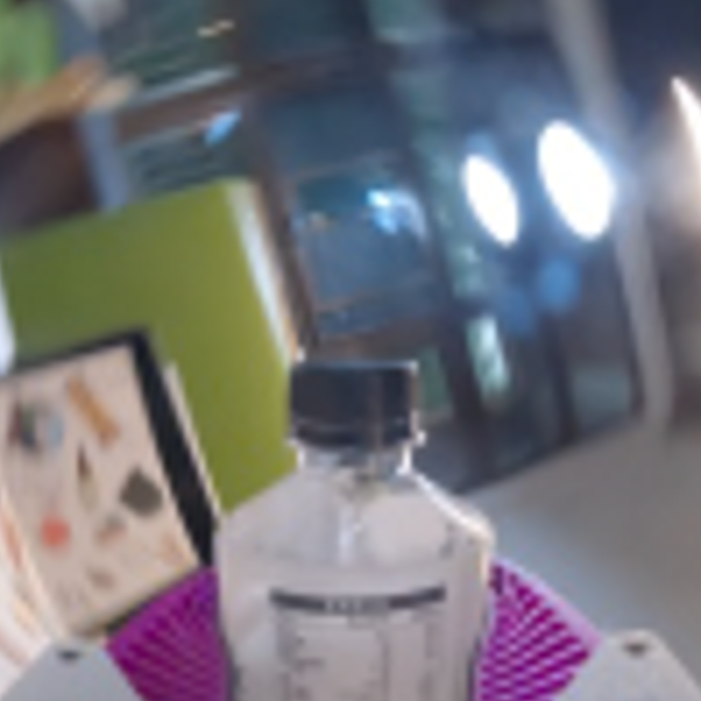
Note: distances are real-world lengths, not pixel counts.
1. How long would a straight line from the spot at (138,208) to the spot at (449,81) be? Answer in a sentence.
The spot at (138,208) and the spot at (449,81) sit about 2.42 metres from each other.
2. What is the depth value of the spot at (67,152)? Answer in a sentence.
The distance from the camera to the spot at (67,152) comes out to 2.43 metres.
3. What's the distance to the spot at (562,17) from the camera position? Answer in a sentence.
The distance from the camera to the spot at (562,17) is 2.81 metres.
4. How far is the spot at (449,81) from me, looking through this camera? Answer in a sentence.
In camera coordinates, the spot at (449,81) has a depth of 2.98 metres.
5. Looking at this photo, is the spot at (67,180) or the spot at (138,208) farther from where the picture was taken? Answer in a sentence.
Between the spot at (138,208) and the spot at (67,180), the one that lies farther from the camera is the spot at (67,180).
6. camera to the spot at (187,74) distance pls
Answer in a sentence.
From where the picture was taken, the spot at (187,74) is about 2.70 metres away.
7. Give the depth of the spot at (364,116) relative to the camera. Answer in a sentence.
The spot at (364,116) lies at roughly 2.94 metres from the camera.
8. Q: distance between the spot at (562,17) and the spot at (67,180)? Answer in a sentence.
Between the spot at (562,17) and the spot at (67,180), the distance is 2.62 metres.
